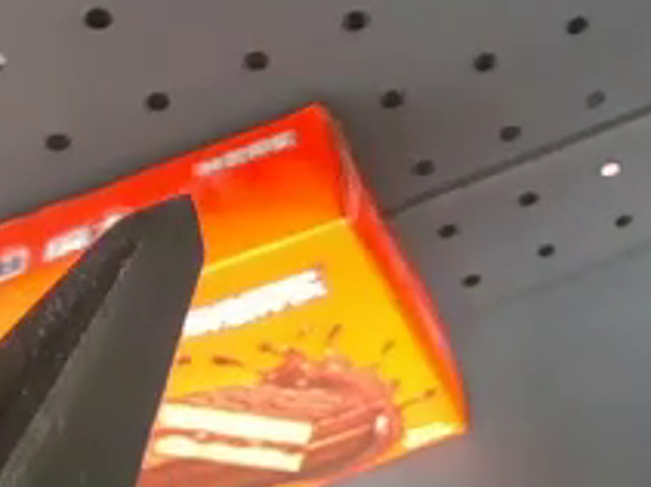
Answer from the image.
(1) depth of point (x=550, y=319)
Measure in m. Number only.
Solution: 0.300
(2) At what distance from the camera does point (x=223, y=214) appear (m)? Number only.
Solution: 0.229
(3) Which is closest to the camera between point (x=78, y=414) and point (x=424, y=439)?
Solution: point (x=78, y=414)
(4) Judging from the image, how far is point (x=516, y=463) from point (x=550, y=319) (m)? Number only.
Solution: 0.048
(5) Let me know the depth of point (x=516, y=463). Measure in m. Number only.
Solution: 0.277
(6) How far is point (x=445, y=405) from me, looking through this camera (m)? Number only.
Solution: 0.273
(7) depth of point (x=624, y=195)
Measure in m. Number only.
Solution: 0.286
